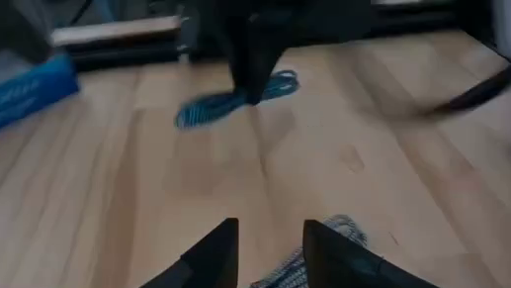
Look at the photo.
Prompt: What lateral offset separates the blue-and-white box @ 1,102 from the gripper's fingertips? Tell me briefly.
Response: 0.292 metres left.

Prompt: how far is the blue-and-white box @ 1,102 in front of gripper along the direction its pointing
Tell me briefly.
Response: I'd say 0.275 metres.

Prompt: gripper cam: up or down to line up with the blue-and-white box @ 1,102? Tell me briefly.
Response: The answer is up.

